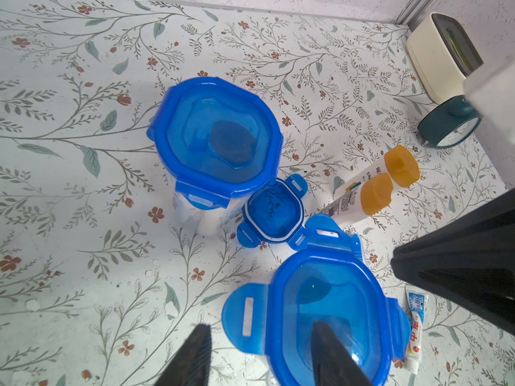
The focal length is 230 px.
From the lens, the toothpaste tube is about 32.3 cm away.
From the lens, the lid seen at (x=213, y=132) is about 16.0 cm away.
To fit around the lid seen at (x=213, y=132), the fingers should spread 8.6 cm.
